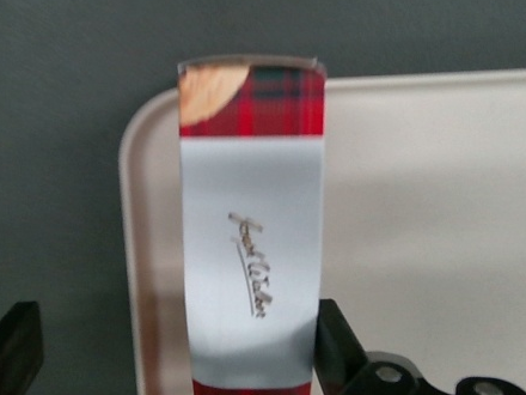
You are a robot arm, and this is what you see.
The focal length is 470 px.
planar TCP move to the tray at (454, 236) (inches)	right by 5.2, then up by 0.1
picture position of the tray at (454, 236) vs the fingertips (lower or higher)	higher
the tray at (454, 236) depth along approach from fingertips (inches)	2.3
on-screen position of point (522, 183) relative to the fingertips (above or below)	above
